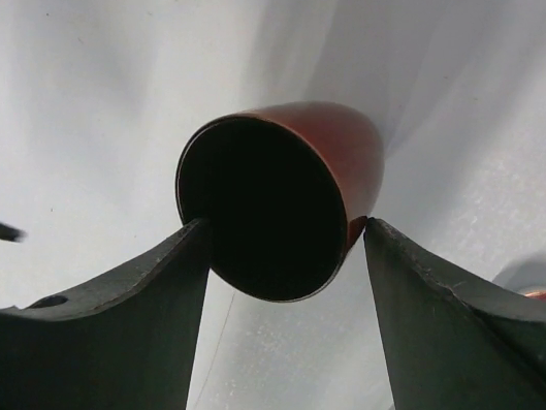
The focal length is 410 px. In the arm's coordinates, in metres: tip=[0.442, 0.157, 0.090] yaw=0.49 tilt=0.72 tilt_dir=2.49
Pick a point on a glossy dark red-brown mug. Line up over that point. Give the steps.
Glossy dark red-brown mug: at (257, 183)
Going straight down, the gripper lands at: (335, 182)
Gap right in the picture ≈ -0.024 m
Gap up in the picture ≈ 0.008 m
Picture right, in the arm's axes = (cos(yaw), sin(yaw)) = (cos(0.49), sin(0.49)) = (0.882, 0.471)
Picture up, in the arm's axes = (-sin(yaw), cos(yaw)) = (-0.471, 0.882)
Move = gap right × picture right + gap up × picture up = -0.024 × (0.882, 0.471) + 0.008 × (-0.471, 0.882) = (-0.025, -0.004) m
Goal = tip + move = (0.442, 0.157) + (-0.025, -0.004) = (0.417, 0.153) m
Length of the move = √((-0.025)² + (-0.004)²) = 0.025 m
Lined up to begin with (within 0.02 m)? 0.025 ≥ 0.02, so no
